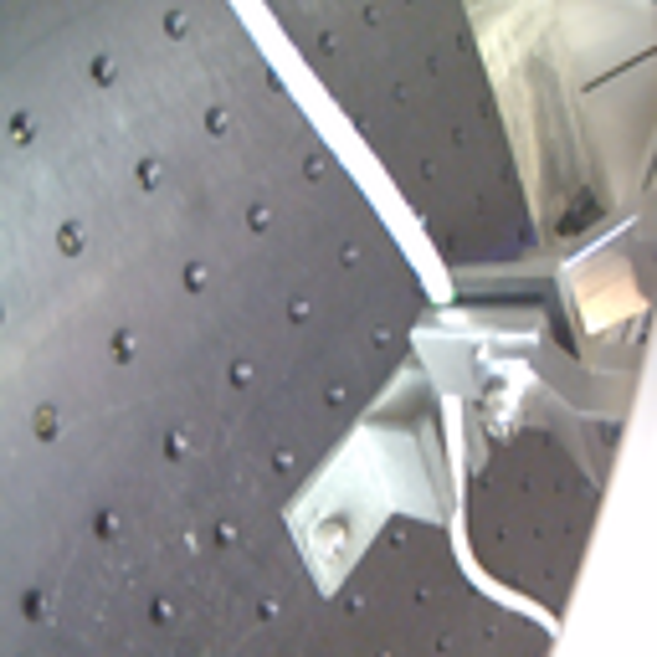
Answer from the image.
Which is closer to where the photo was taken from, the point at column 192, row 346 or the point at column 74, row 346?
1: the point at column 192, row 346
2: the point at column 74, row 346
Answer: 2
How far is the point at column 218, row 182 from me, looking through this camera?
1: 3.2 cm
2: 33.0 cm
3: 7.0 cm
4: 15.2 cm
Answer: 4
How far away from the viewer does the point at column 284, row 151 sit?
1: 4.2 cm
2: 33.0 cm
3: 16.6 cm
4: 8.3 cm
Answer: 3
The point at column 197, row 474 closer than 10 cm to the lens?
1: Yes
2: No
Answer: 2
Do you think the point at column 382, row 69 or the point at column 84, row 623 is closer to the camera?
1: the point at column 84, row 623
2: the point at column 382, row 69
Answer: 1
